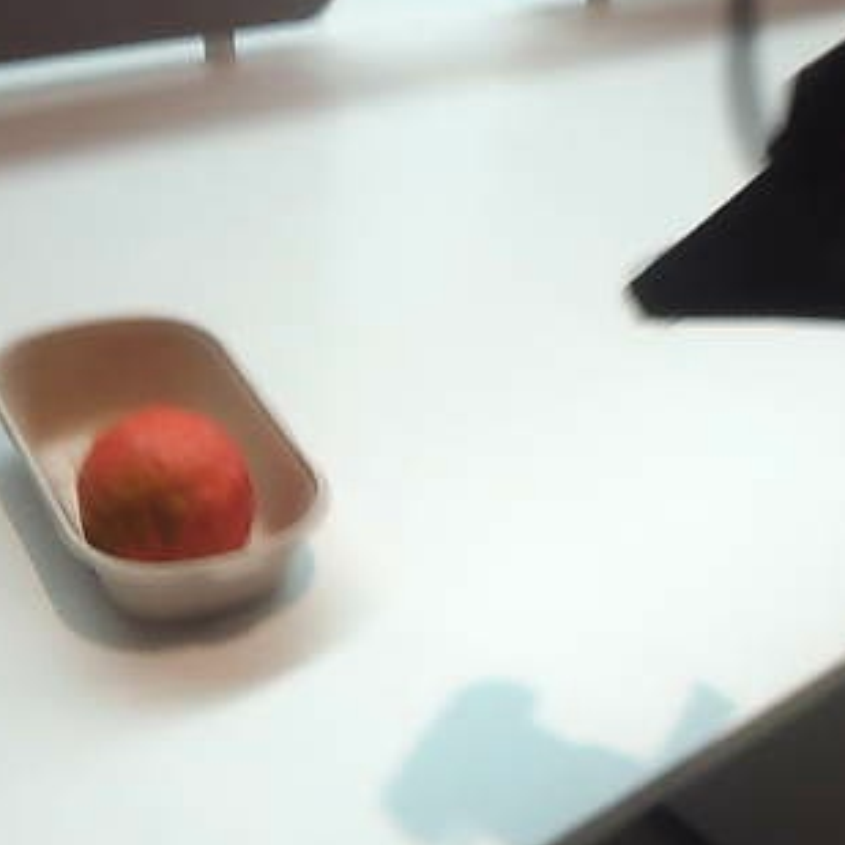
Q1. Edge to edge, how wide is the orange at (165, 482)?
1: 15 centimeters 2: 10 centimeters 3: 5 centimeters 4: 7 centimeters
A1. 4

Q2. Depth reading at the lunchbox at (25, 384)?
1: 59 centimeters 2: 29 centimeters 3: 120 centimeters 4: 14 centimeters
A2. 1

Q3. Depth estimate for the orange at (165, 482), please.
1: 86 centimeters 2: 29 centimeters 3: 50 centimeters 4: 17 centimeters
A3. 3

